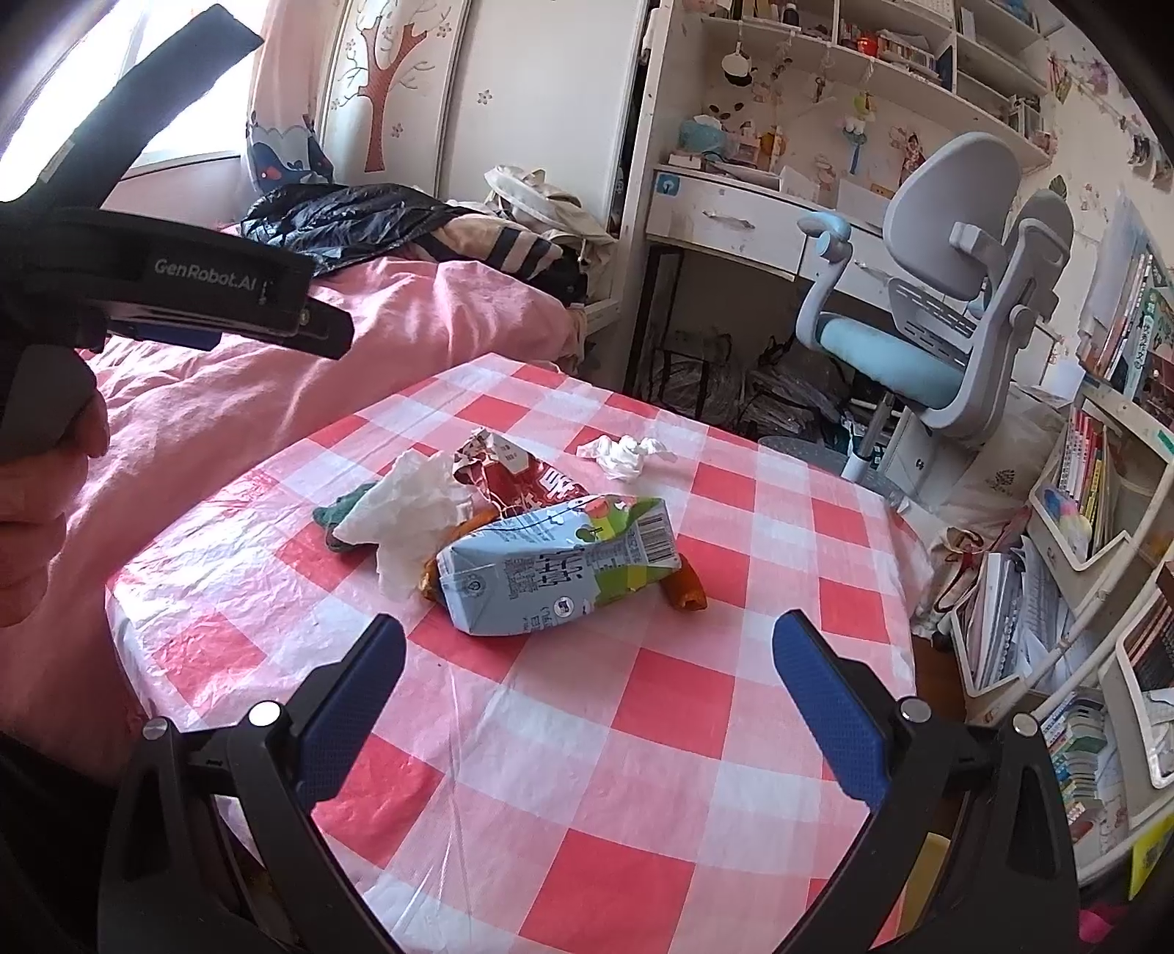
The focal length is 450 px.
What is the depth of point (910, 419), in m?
1.01
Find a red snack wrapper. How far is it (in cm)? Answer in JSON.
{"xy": [529, 484], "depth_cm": 31.4}
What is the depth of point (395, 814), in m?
0.14
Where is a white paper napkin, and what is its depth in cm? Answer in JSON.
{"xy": [412, 506], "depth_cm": 26.5}
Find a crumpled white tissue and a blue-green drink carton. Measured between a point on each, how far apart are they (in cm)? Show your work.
Crumpled white tissue: at (623, 456), depth ≈ 36.5 cm
Blue-green drink carton: at (558, 573), depth ≈ 22.4 cm
Difference in the image plane ≈ 8.3 cm
Depth difference = 36.5 - 22.4 = 14.1 cm
Straight-line distance = sqrt(difference in the image plane^2 + depth difference^2) = sqrt(8.3^2 + 14.1^2) = 16.4 cm
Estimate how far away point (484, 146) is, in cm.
101.4
